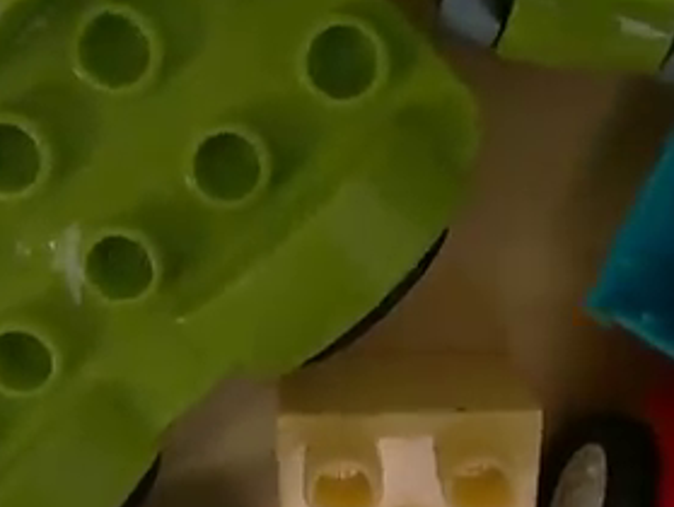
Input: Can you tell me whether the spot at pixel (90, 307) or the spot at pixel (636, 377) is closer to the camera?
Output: spot at pixel (90, 307)
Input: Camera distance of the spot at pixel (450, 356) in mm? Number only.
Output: 129
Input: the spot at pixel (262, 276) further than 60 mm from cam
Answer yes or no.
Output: Yes
